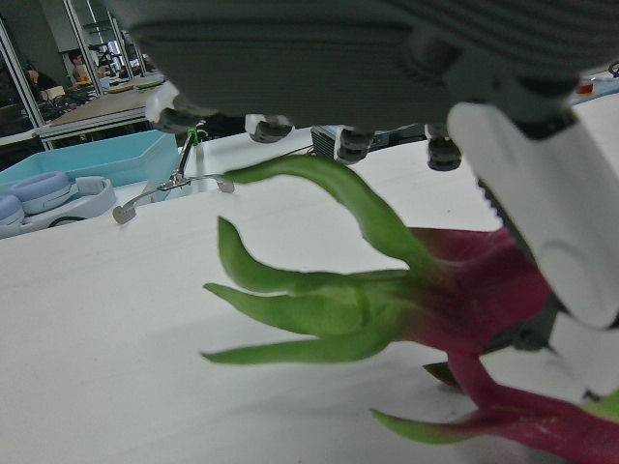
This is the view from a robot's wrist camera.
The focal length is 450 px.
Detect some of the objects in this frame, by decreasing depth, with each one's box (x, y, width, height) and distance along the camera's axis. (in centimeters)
- light blue plastic bin: [0, 130, 179, 64], 81.2 cm
- purple and white headphones: [0, 171, 116, 68], 70.0 cm
- red dragon fruit: [203, 157, 416, 307], 16.0 cm

